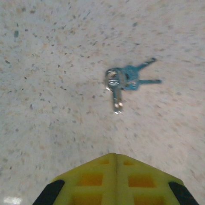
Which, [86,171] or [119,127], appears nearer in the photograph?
[86,171]

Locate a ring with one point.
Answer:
[112, 78]

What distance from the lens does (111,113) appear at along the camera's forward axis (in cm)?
14.3

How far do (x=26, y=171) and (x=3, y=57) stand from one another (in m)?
0.092

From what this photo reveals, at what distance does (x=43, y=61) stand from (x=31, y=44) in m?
0.016

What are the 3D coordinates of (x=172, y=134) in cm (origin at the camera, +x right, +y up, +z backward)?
(6.5, -3.0, -15.0)

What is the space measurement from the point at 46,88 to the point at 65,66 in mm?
24

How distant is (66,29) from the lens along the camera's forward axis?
13.5 centimetres

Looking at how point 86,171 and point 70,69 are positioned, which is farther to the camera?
point 70,69

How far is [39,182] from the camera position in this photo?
0.139 m

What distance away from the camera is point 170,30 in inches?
5.70

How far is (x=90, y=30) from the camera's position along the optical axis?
0.450ft

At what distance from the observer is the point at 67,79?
13.7 centimetres

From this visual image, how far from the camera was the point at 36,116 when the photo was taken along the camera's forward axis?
136 mm

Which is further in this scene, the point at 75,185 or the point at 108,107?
the point at 108,107

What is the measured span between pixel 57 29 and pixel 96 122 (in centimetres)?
8.2

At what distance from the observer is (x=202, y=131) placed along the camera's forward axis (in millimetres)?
154

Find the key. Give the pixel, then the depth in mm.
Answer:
(117, 97), 142 mm

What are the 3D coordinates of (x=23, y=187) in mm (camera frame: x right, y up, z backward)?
(-64, -69, -138)
